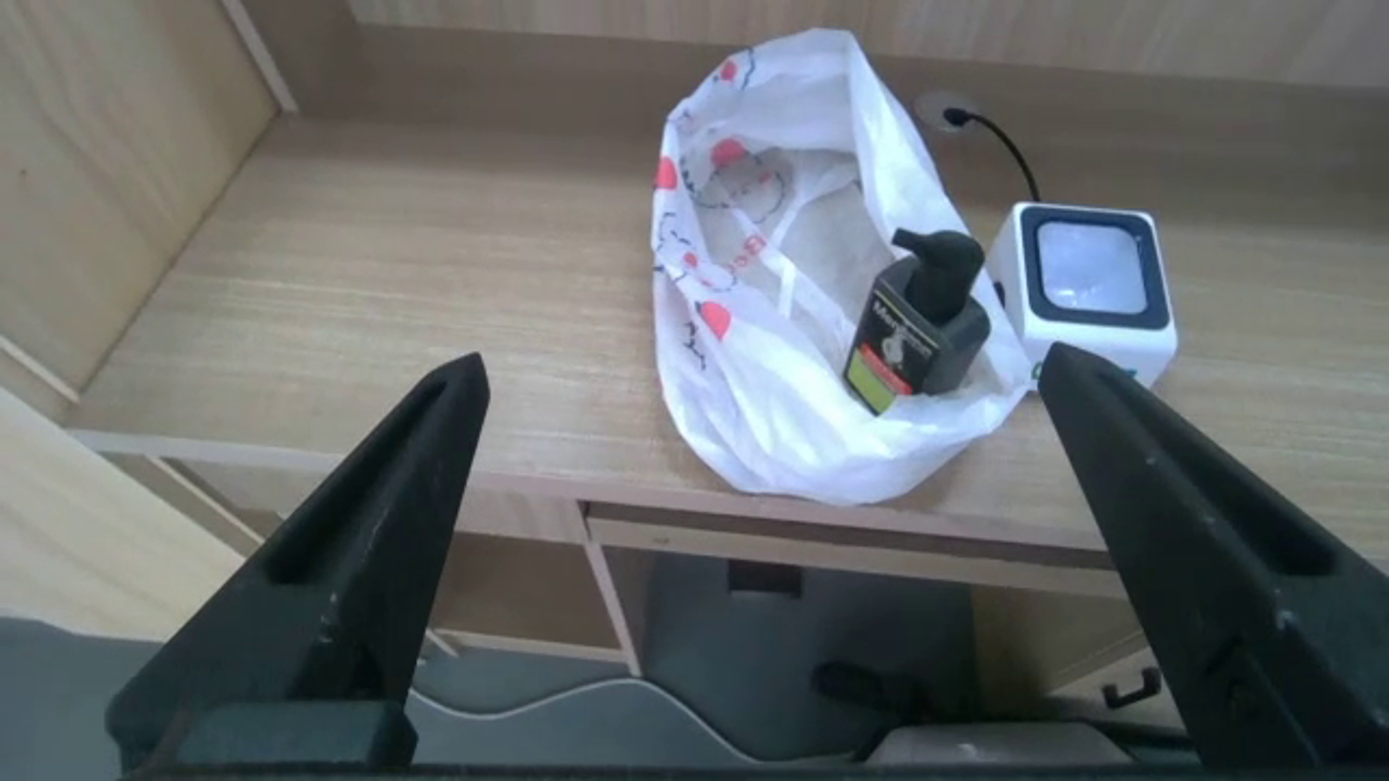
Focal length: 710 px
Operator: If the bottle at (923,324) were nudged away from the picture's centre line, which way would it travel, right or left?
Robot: right
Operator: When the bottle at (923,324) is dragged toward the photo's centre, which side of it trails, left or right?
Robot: right
